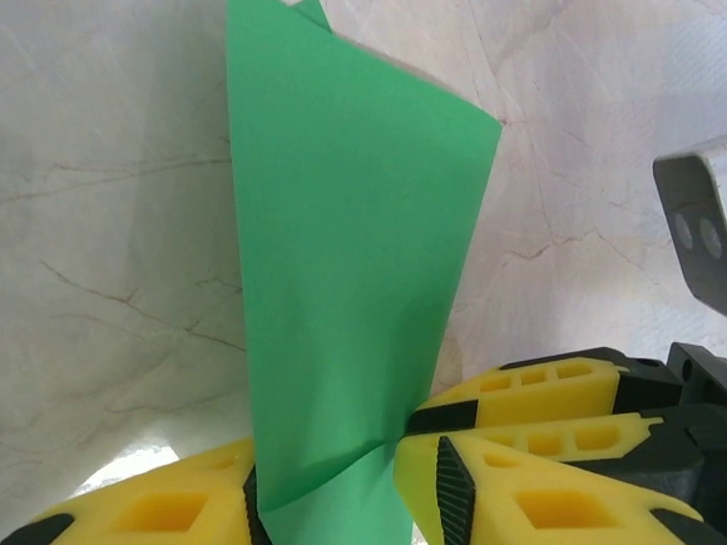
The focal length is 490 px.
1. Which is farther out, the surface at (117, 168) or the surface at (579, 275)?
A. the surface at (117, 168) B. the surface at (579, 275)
B
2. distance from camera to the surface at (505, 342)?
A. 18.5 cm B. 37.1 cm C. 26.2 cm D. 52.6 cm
A
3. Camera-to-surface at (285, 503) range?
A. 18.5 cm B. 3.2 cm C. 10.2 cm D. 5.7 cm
C
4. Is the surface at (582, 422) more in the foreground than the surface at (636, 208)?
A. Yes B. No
A
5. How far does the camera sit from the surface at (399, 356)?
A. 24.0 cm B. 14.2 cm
B
